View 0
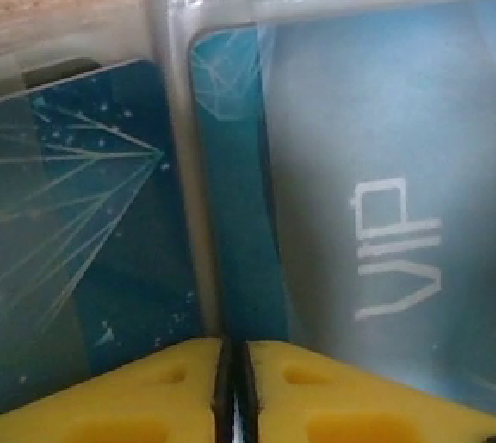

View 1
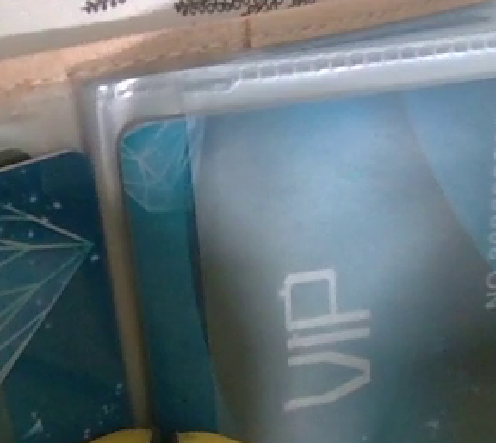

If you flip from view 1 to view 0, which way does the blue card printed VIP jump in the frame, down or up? up
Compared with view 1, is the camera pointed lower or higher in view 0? lower
